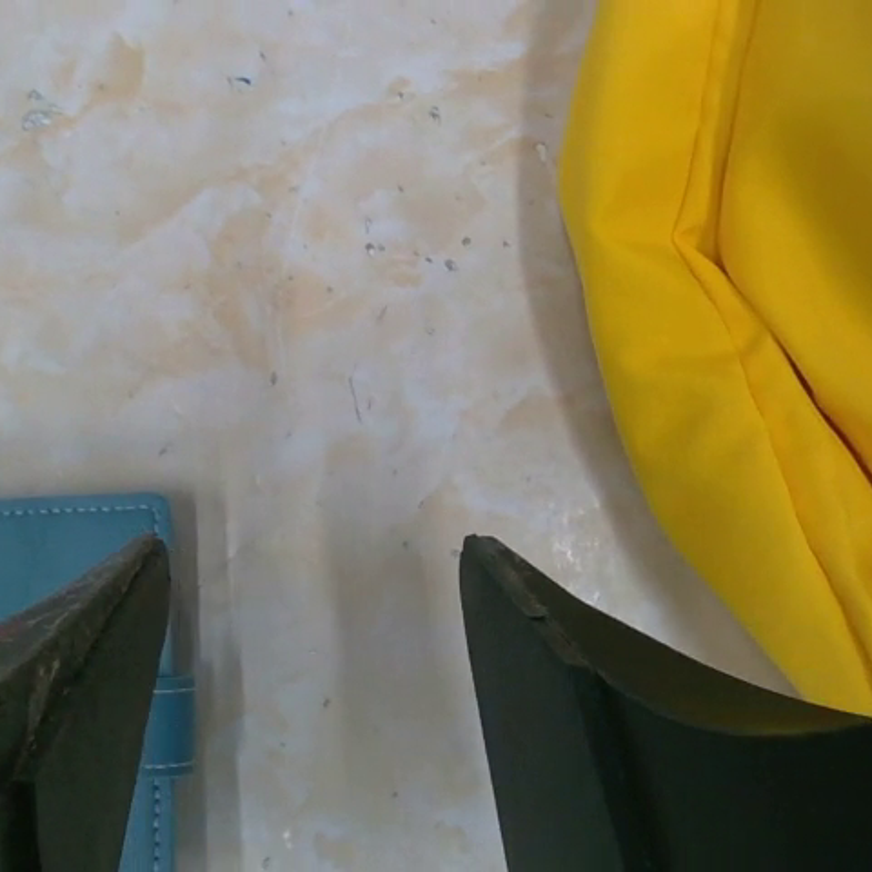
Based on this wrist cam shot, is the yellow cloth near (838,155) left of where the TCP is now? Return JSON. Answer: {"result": false}
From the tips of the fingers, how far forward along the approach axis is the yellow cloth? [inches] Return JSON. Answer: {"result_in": 2.1}
